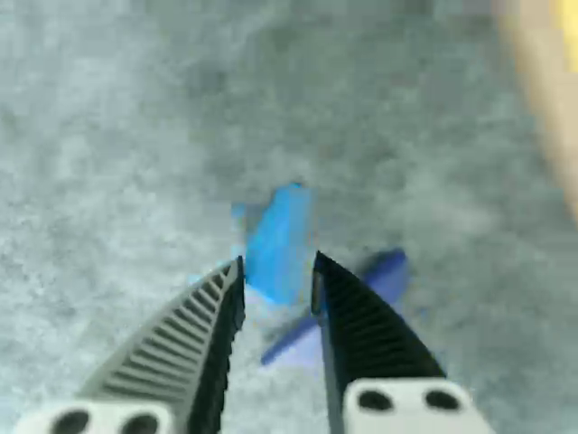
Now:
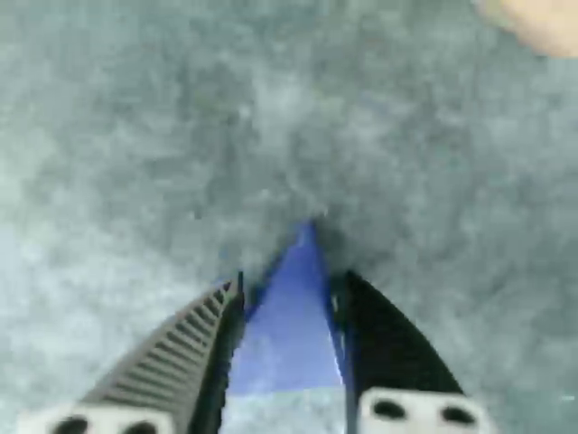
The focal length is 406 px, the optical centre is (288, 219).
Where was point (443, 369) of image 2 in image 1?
on the gripper
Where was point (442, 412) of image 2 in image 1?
on the gripper
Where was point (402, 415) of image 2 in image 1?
on the gripper
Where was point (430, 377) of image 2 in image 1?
on the gripper
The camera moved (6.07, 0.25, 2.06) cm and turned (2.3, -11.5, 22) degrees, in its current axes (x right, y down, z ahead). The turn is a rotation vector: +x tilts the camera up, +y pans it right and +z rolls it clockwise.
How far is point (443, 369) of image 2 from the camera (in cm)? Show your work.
Match in image 1: it moves with the camera, so can't triangulate
Depth ≈ 8.5 cm
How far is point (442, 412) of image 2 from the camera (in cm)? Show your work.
Match in image 1: it moves with the camera, so can't triangulate
Depth ≈ 7.4 cm
